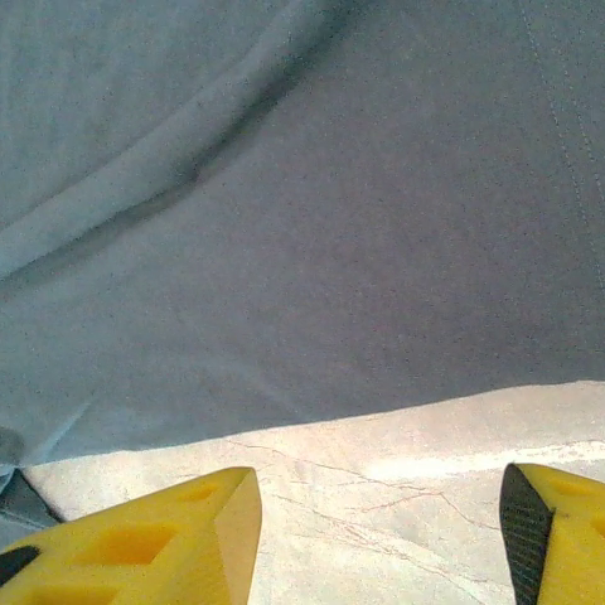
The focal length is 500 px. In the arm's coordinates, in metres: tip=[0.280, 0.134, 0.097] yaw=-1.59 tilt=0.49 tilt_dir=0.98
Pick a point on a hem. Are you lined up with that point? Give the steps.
Hem: at (479, 378)
Going straight down, the gripper lands at: (481, 358)
Gap right in the image ≈ -0.001 m
Gap up in the image ≈ -0.007 m
Image right, in the arm's axes = (cos(yaw), sin(yaw)) = (cos(-1.59), sin(-1.59)) = (-0.019, -1.000)
Image up, in the arm's axes = (-sin(yaw), cos(yaw)) = (1.000, -0.019)
Move = gap right × image right + gap up × image up = -0.001 × (-0.019, -1.000) + (-0.007) × (1.000, -0.019) = (-0.007, 0.001) m
New position = tip + move = (0.280, 0.134) + (-0.007, 0.001) = (0.273, 0.135) m
Distance to move = √((-0.007)² + 0.001²) = 0.007 m
Lined up (within 0.02 m)? 0.007 < 0.02, so yes
